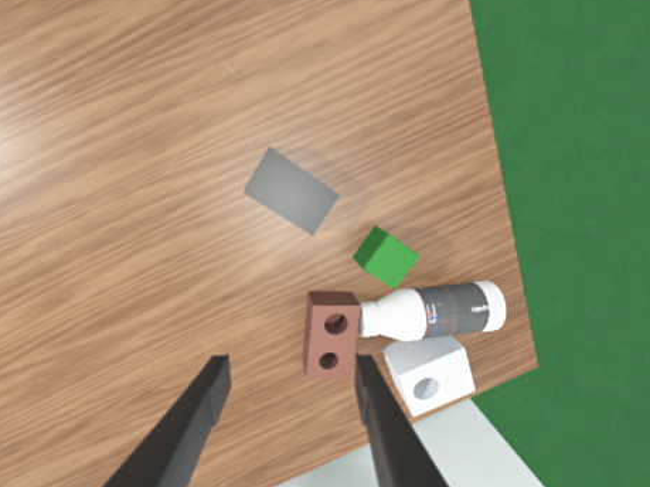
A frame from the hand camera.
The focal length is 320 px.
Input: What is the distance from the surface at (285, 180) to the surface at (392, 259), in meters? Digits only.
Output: 0.105
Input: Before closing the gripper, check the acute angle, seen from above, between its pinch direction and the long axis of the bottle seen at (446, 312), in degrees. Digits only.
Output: 2
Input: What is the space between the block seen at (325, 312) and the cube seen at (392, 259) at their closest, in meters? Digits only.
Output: 0.028
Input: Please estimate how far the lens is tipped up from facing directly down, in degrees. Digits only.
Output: 19
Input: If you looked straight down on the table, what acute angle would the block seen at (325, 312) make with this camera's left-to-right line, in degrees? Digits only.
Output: 84
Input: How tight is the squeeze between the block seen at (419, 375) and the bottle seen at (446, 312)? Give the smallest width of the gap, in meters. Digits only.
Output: 0.005
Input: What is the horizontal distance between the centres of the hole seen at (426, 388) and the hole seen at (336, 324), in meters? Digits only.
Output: 0.107
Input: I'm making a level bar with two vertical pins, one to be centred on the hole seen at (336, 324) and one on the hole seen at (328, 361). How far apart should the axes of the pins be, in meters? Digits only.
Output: 0.037
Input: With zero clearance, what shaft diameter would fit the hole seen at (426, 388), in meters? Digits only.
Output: 0.026
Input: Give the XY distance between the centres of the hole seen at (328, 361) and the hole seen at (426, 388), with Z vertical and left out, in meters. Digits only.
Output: 0.094
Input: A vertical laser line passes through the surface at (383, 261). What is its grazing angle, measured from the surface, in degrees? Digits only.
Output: 90
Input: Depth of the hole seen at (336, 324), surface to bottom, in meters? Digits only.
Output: 0.022
